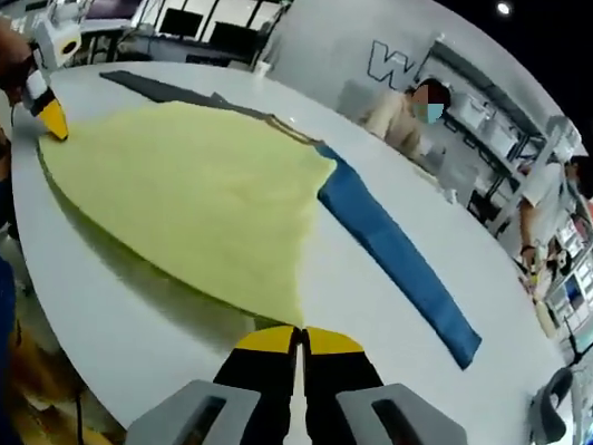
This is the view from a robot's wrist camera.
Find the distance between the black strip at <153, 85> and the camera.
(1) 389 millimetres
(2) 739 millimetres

1

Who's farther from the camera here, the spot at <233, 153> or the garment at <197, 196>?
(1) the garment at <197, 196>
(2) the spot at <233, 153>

2

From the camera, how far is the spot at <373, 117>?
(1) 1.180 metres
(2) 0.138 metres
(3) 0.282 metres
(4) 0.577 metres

1

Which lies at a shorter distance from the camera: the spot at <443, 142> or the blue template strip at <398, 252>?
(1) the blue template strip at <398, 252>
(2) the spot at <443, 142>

1

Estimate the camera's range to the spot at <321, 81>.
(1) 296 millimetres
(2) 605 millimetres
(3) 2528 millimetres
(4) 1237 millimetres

3

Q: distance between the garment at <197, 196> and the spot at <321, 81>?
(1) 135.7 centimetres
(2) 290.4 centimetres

2

